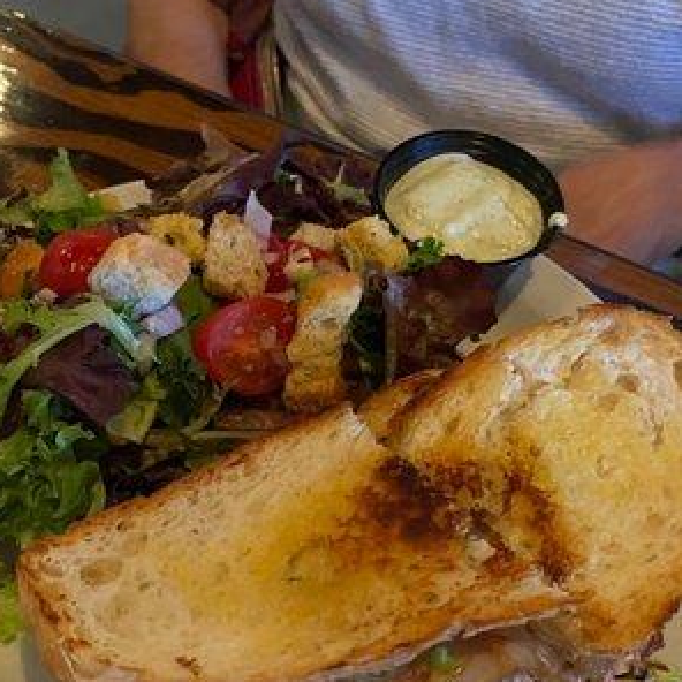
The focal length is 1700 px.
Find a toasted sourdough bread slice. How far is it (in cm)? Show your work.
Position in the image: (268, 577)
Opposite edges: (28, 614), (531, 567)
Size in pixels = √((531 - 28)² + (614 - 567)²) = 505 px
Physical size ≈ 13.4 cm
Depth = focal length × physical size / size in pixels = 1700 × 13.4 / 505 = 45.1 cm
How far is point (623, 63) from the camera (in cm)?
61.4
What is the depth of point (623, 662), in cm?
45.5
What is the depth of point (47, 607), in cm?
45.1
